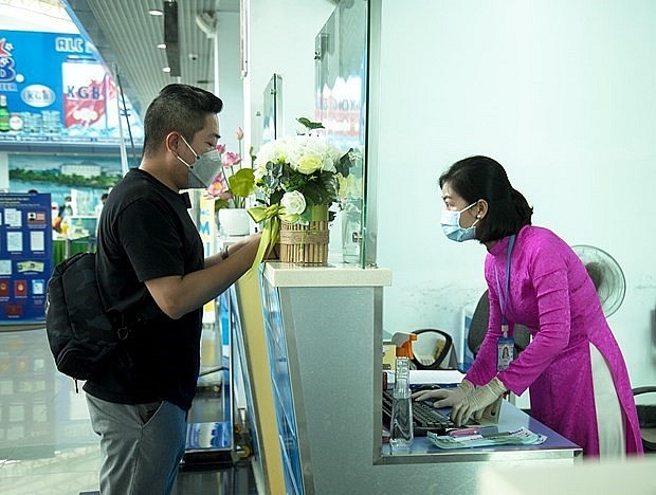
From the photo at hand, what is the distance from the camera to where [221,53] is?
7.98 meters

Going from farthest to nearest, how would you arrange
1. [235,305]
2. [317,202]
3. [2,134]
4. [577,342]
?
[2,134] > [235,305] > [577,342] > [317,202]

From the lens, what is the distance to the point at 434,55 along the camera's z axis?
16.8 feet

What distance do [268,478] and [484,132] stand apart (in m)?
3.15

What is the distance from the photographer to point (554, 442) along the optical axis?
6.93 ft

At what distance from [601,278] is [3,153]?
14275mm

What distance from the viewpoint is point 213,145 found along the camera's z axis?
228cm

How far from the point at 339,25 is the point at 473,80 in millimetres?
2927

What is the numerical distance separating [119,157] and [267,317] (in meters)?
15.3

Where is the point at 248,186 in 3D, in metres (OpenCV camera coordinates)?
(-0.27, -0.20, 2.43)

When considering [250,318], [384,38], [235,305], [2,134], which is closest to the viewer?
[250,318]

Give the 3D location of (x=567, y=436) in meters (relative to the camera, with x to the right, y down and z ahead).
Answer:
(0.82, 0.65, 2.48)

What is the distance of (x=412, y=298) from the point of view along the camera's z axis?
5.34 metres

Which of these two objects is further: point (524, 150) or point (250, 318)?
point (524, 150)

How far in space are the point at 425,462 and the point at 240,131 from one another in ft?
9.49

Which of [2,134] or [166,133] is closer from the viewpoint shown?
[166,133]

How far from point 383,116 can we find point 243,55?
1.06 m

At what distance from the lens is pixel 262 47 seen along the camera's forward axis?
4.11m

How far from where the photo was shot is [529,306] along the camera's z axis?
2.42 meters

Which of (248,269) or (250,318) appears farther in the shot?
(250,318)

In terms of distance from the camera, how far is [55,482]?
13.2 ft

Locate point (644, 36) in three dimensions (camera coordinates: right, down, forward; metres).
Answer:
(2.25, -1.50, 5.13)

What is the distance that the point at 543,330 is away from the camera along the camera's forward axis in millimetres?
2248
